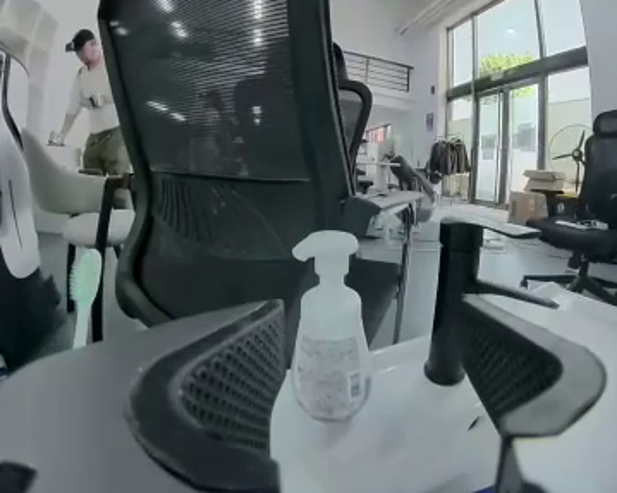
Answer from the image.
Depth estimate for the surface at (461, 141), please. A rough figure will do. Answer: That's 4.35 m.
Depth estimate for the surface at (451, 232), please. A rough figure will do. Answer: That's 0.21 m.
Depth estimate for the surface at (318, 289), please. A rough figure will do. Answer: That's 0.20 m.
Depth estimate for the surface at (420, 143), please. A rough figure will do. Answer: That's 5.46 m.
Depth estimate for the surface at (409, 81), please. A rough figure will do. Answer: That's 5.38 m.
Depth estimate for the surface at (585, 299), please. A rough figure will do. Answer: That's 0.31 m.
